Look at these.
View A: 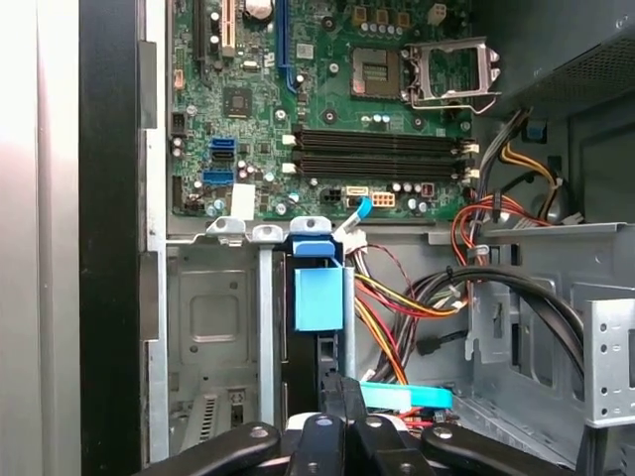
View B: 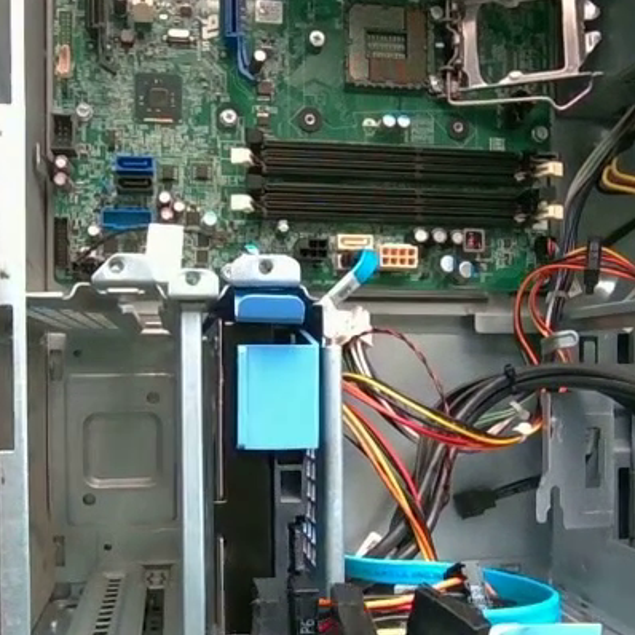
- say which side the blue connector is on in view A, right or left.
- Left
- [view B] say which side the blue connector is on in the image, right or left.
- Left
